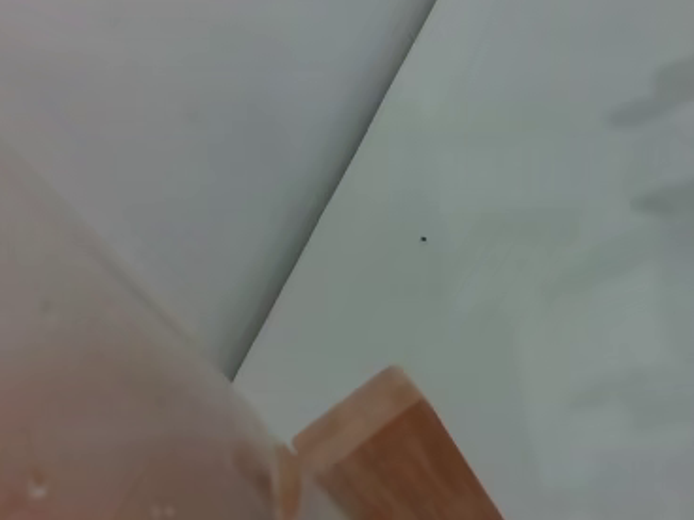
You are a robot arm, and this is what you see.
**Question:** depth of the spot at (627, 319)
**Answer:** Around 39.2 cm.

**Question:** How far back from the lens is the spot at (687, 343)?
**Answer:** Around 37.7 cm.

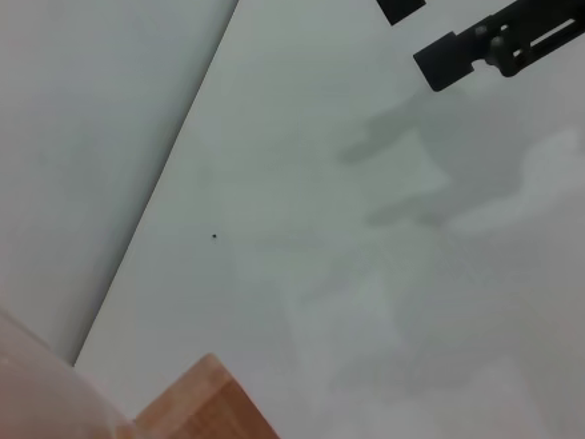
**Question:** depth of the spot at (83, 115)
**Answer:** Around 45.0 cm.

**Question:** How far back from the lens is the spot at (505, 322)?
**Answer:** Around 36.0 cm.

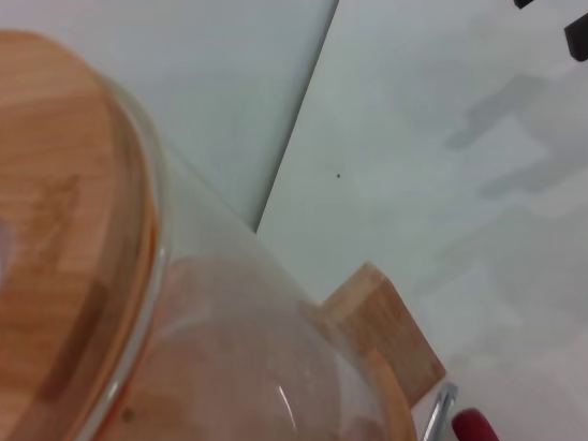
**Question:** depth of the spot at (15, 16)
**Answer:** Around 32.9 cm.

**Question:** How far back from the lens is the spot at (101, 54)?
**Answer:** Around 37.7 cm.

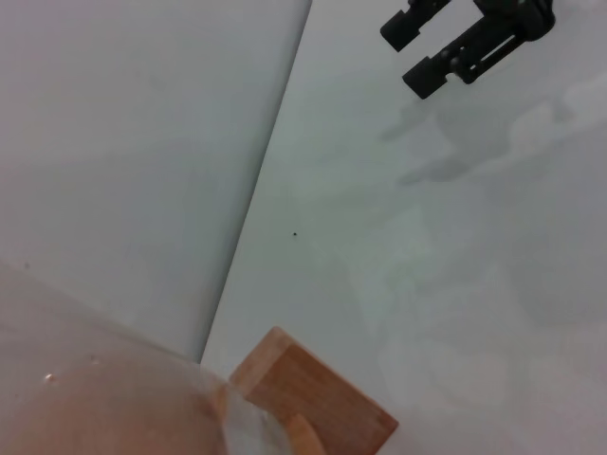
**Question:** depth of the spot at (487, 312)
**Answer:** Around 32.5 cm.

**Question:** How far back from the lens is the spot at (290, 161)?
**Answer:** Around 46.8 cm.

